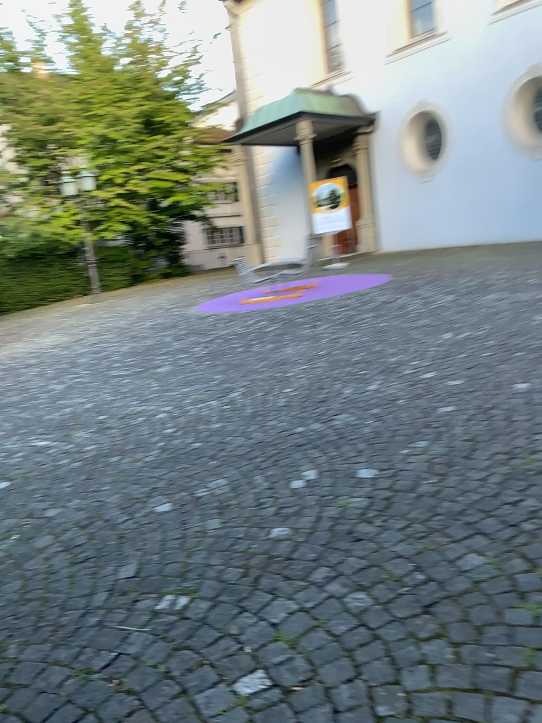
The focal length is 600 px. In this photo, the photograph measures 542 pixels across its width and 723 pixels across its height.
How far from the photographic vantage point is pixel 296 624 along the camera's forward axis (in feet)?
6.49

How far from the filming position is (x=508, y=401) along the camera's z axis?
369cm

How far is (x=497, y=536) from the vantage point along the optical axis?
2.25m

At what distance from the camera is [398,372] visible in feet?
15.6

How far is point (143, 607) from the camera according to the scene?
2244 mm

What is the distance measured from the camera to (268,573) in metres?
2.32

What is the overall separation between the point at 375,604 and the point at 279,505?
94 cm

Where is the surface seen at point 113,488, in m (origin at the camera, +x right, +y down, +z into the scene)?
(-0.90, 0.78, 3.45)

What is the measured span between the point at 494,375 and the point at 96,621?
10.2ft

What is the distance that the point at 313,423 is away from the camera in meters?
3.92

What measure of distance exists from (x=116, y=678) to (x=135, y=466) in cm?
190

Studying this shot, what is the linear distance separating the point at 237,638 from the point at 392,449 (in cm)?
160

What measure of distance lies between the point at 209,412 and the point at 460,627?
295cm

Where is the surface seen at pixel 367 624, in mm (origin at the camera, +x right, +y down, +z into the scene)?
(309, 859, 1905)

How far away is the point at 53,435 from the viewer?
15.5ft

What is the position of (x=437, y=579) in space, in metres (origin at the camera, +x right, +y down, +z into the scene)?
(0.58, 0.78, 2.07)

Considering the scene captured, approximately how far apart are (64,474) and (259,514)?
5.28 feet

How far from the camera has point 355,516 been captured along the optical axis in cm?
263

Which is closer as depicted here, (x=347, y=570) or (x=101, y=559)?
(x=347, y=570)
